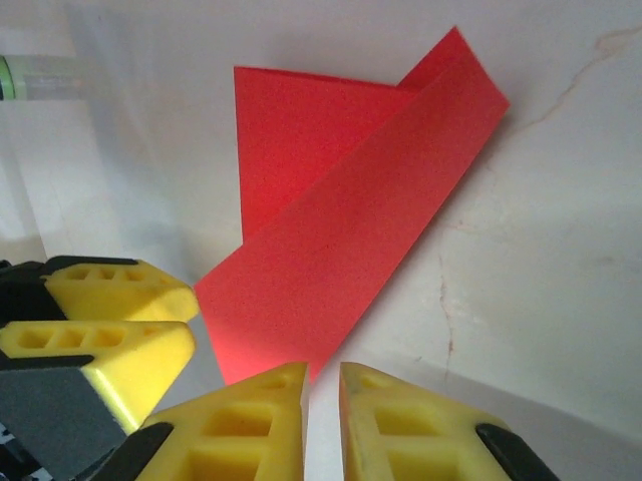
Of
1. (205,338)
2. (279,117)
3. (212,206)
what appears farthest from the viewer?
(205,338)

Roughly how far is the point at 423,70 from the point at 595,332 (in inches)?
2.68

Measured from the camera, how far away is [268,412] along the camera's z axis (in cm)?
6.9

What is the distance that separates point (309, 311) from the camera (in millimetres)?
123

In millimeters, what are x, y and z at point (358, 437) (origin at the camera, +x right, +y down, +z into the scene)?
(6, 30, 61)

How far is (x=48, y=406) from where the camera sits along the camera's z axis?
0.430 feet

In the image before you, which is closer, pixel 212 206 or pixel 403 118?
pixel 403 118

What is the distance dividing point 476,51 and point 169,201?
0.588 feet

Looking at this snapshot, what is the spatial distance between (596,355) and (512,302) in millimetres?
19

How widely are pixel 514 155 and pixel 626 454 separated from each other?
6.7 cm

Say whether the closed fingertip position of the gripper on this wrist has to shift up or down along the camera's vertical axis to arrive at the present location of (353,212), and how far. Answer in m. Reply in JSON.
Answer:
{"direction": "up", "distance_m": 0.041}

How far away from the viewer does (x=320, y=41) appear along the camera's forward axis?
0.368 feet

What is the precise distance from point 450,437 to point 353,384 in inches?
0.88

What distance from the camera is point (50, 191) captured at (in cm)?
45.4

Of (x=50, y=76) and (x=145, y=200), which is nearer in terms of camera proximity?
(x=145, y=200)

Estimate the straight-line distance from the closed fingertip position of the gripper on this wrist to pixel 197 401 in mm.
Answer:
33

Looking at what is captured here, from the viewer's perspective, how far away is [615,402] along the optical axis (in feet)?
0.267

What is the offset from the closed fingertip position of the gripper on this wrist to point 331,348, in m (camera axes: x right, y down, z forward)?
(0.003, 0.002, 0.037)

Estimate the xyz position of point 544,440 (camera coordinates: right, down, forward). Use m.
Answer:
(0.055, 0.049, 0.095)

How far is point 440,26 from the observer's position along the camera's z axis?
0.285ft

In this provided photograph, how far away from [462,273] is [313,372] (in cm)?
6.6

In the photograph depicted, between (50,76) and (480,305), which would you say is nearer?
(480,305)

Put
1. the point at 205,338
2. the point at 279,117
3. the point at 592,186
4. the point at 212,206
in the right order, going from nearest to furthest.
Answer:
the point at 592,186, the point at 279,117, the point at 212,206, the point at 205,338

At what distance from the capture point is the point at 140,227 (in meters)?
0.262

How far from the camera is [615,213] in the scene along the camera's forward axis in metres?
0.073

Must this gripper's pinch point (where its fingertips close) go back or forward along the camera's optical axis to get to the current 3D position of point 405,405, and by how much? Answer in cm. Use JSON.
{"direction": "back", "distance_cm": 2.3}

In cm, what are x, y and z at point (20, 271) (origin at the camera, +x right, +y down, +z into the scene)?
(-13.2, 1.3, 17.2)
